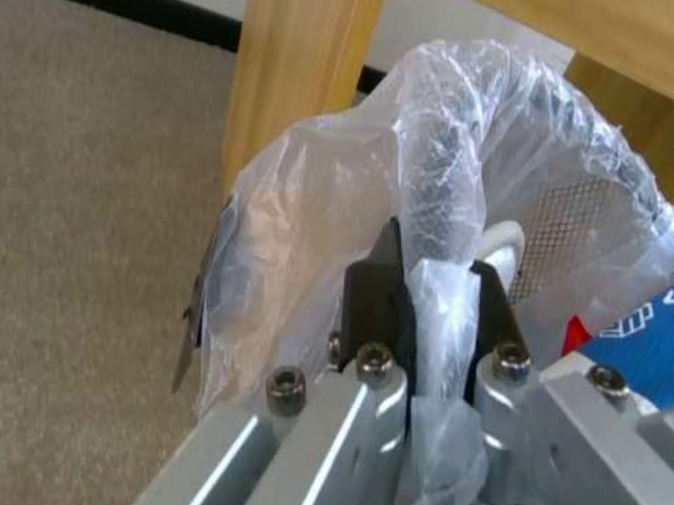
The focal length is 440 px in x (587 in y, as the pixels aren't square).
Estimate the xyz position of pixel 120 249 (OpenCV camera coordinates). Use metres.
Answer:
(-0.264, -0.003, 0.559)

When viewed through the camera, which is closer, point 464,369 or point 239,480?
point 239,480

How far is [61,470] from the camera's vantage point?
1.355ft

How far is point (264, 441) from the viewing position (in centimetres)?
8.6

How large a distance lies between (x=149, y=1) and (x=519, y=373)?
0.893m

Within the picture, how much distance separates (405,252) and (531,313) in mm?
140

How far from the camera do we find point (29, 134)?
0.610 m

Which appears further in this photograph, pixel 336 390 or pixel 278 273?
pixel 278 273

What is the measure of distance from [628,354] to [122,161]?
0.641m

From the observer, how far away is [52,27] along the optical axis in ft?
2.446

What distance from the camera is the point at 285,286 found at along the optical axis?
158mm

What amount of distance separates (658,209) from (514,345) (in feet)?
0.456

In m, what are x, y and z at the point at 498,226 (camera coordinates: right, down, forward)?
(0.071, -0.009, 0.186)

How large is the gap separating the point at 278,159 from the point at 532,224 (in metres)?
0.119

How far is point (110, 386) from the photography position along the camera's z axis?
1.530 feet

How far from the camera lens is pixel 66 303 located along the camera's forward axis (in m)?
0.500

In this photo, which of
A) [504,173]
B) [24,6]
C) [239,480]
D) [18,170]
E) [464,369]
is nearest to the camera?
[239,480]

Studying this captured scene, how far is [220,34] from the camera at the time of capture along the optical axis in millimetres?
869

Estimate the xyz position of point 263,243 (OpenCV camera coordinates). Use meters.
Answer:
(-0.026, -0.003, 0.162)

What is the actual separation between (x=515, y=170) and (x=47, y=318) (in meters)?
0.495

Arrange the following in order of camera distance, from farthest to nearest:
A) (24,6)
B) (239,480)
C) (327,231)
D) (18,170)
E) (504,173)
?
(24,6), (18,170), (504,173), (327,231), (239,480)

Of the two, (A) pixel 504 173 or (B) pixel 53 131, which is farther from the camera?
(B) pixel 53 131

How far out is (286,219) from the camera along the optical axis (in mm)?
159
